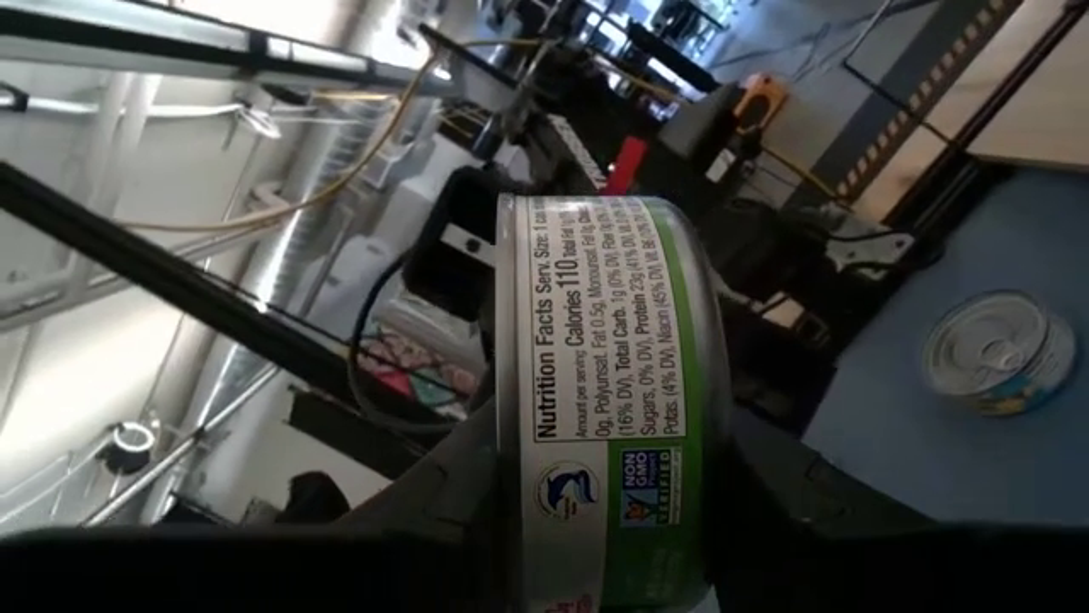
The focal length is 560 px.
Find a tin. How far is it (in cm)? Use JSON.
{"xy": [999, 351], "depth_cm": 36.0}
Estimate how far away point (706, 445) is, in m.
0.078
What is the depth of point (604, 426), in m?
0.076
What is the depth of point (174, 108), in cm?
271.0
